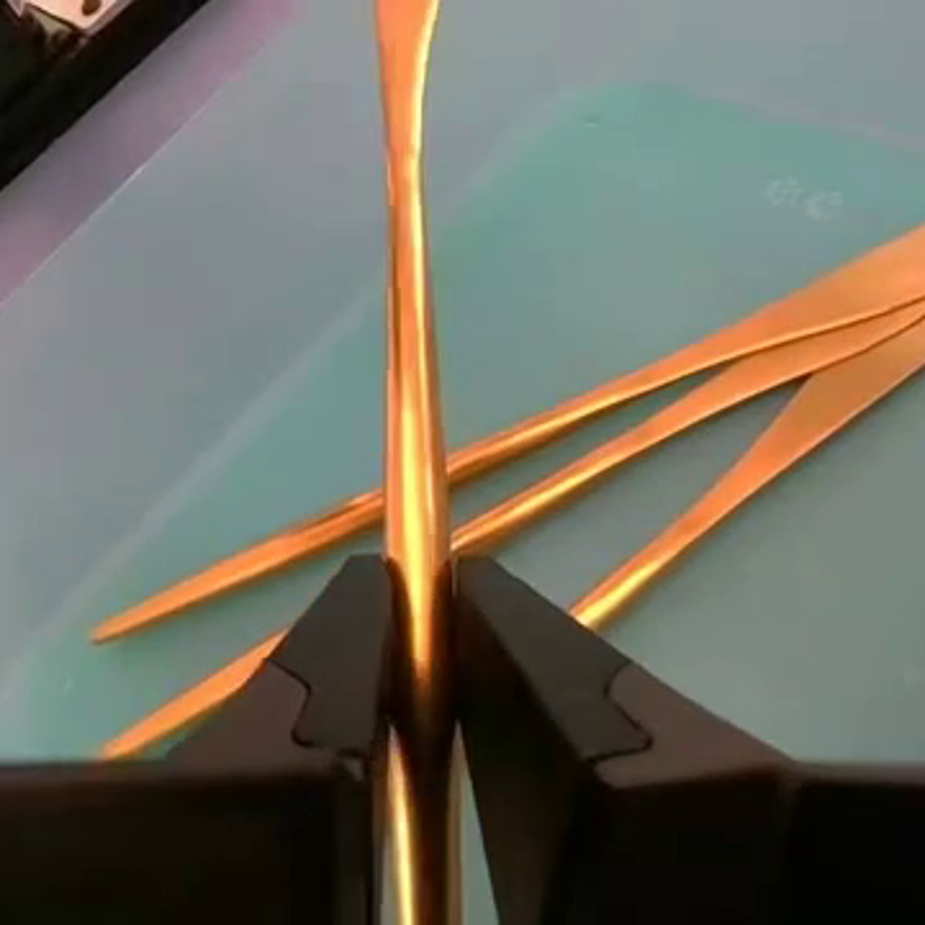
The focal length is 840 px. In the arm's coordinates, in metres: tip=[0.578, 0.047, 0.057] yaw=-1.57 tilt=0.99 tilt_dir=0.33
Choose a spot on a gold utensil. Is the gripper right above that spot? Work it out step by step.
Gold utensil: at (923, 260)
Spot straight below the gripper: (548, 718)
Error right in the picture ≈ 0.085 m
Error up in the picture ≈ 0.079 m
Picture right, in the arm's axes = (cos(yaw), sin(yaw)) = (cos(-1.57), sin(-1.57)) = (0.001, -1.000)
Picture up, in the arm's axes = (-sin(yaw), cos(yaw)) = (1.000, 0.001)
Move = error right × picture right + error up × picture up = 0.085 × (0.001, -1.000) + 0.079 × (1.000, 0.001) = (0.079, -0.085) m
Goal = tip + move = (0.578, 0.047) + (0.079, -0.085) = (0.657, -0.038) m
Length of the move = √(0.079² + (-0.085)²) = 0.116 m
Lined up (within 0.02 m)? 0.116 ≥ 0.02, so no
